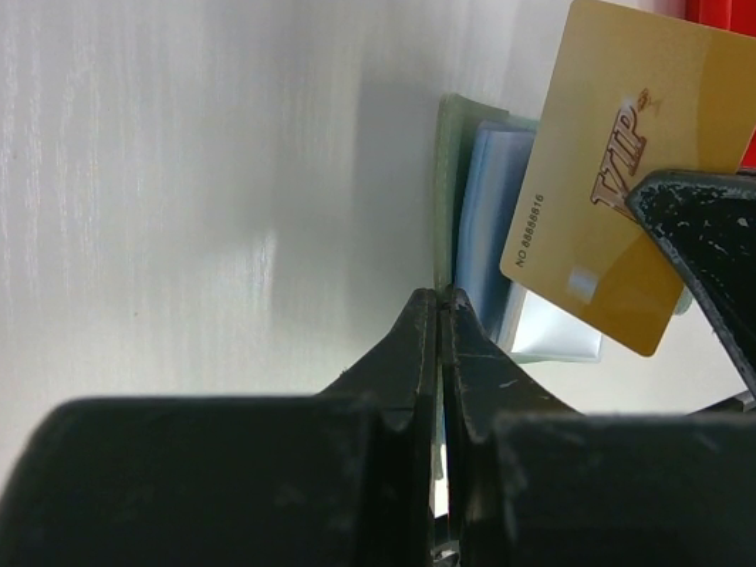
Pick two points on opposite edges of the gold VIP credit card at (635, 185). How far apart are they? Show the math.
True size: about 8.0 cm
Endpoints: (596, 328), (680, 21)
Size in the image = sqrt((680 - 596)^2 + (328 - 21)^2) = 318 px
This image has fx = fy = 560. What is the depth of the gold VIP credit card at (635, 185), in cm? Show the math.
Depth = focal length * true size / size in the image = 560 * 8.0 / 318 = 14.1 cm
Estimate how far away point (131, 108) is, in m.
0.136
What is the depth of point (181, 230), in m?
0.151
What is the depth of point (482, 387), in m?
0.082
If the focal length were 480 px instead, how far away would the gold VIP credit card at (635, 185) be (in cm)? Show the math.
Depth = focal length * true size / size in the image = 480 * 8.0 / 318 = 12.1 cm
